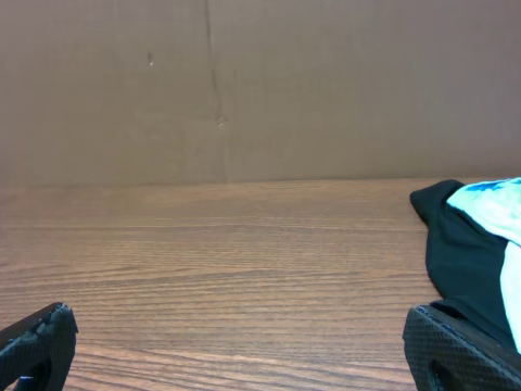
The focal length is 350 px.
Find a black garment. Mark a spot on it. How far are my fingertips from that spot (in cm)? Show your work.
Where the fingertips would meet: at (238, 323), depth ≈ 9.5 cm
Black garment: at (465, 251), depth ≈ 38.3 cm
Forward = object depth - fingertip depth = 38.3 - 9.5 = 28.8 cm
Right of the fingertips ≈ 24.8 cm
Down from the fingertips ≈ 2.8 cm
Total distance = sqrt(forward^2 + right^2 + down^2) = sqrt(28.8^2 + 24.8^2 + 2.8^2) = 38.1 cm
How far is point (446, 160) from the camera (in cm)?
58.0
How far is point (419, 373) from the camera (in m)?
0.088
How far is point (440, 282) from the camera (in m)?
0.352
